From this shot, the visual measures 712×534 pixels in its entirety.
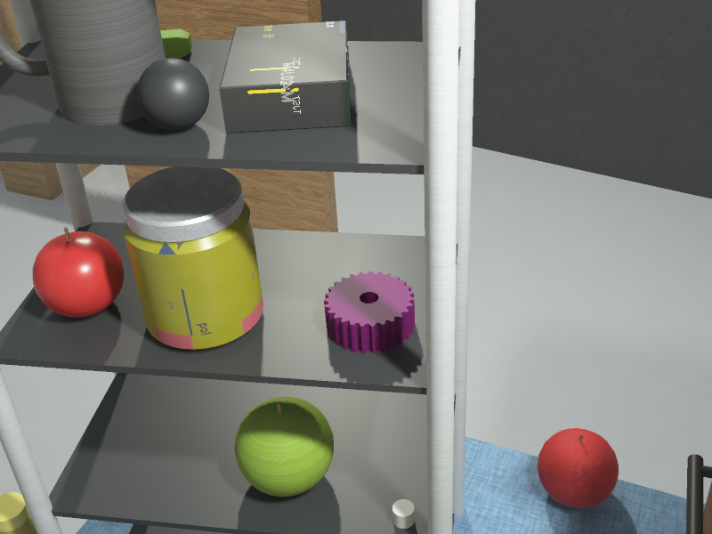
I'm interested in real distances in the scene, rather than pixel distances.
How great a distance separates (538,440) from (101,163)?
1785 mm

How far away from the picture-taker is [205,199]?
0.552 meters

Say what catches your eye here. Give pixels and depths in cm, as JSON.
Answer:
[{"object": "box", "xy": [287, 77], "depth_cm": 49.2}, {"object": "jar", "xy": [193, 256], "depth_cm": 54.2}]

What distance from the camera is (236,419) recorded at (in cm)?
75.6

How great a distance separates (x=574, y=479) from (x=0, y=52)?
0.597 metres

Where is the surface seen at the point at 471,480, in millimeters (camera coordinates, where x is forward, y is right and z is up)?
(896, 115, -213)

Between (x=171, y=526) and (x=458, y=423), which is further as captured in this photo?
(x=458, y=423)

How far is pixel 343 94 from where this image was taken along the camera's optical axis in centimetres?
48.9

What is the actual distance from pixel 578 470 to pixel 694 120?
89.98 inches

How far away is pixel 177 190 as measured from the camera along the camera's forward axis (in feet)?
1.848

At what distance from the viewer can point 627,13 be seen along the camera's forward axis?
9.083 ft

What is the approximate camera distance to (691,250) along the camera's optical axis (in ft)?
8.896

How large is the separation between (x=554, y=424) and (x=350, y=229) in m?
1.034

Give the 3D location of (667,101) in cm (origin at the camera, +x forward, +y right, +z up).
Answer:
(284.7, 98.7, 52.7)

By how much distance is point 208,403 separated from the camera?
77.4 cm

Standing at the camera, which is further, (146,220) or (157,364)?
(157,364)

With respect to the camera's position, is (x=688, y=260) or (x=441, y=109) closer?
(x=441, y=109)

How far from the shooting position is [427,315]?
0.511 meters
